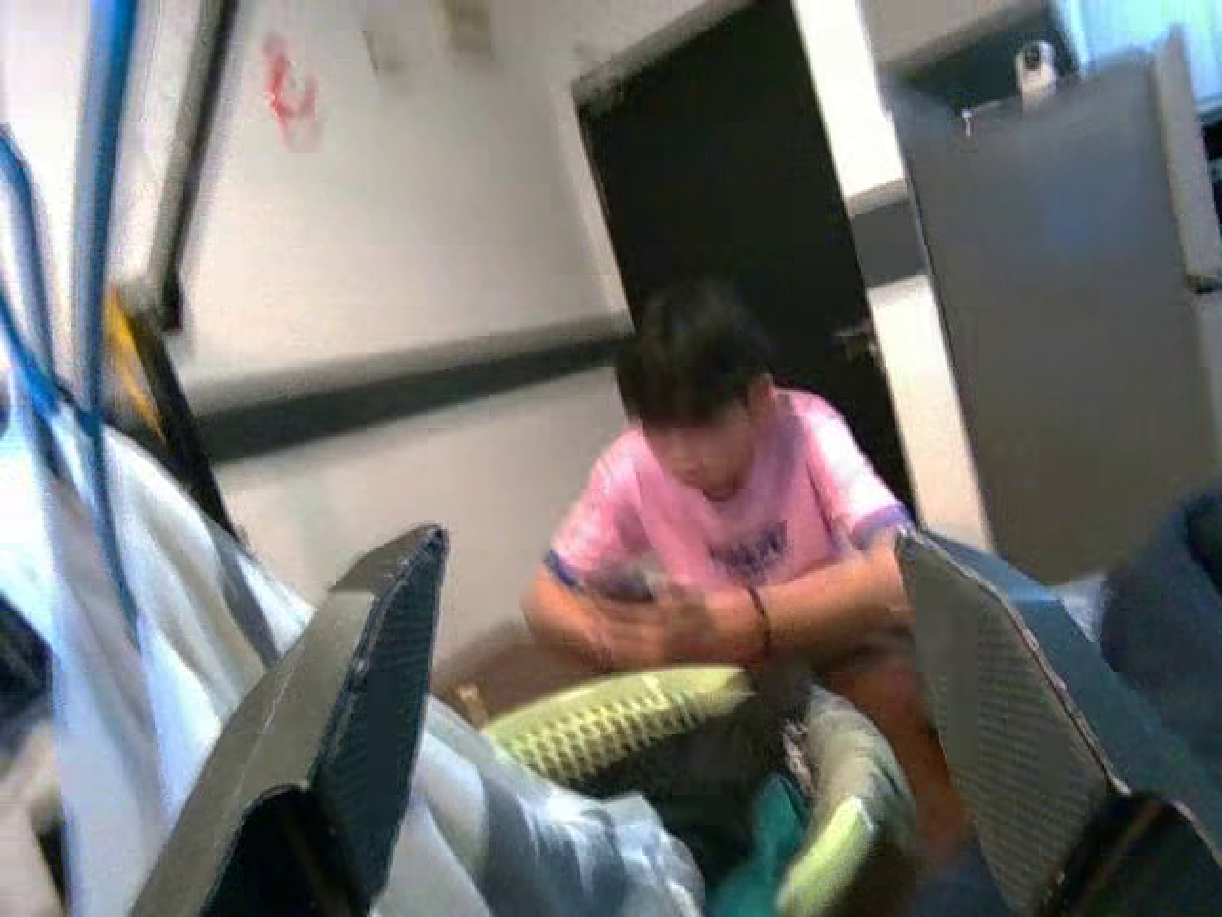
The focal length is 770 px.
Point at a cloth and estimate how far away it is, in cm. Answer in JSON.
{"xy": [812, 501], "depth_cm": 92.9}
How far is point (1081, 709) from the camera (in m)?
0.07
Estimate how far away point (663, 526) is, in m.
0.97
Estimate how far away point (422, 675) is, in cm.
9.7
